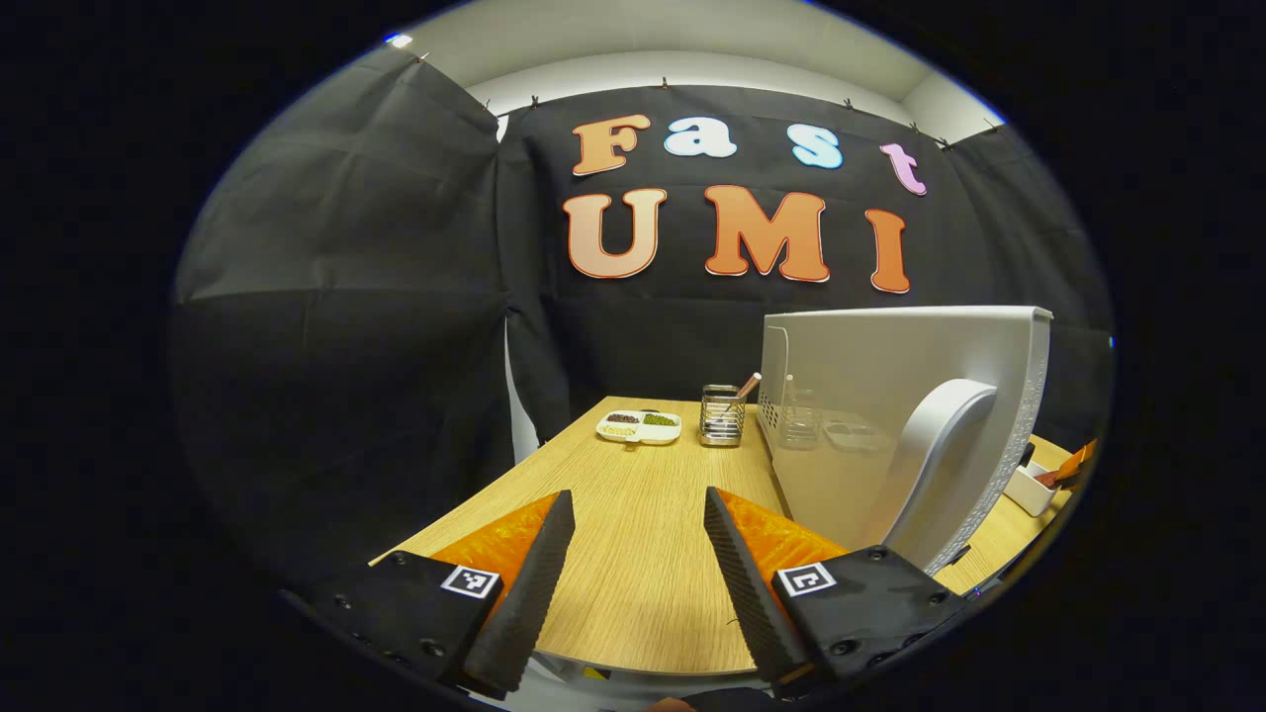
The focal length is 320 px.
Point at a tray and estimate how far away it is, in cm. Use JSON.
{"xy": [648, 433], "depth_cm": 57.8}
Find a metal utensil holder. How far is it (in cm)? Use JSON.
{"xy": [723, 408], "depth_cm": 55.5}
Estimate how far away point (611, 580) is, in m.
0.214
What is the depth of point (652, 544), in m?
0.273
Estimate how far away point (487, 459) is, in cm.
89.8
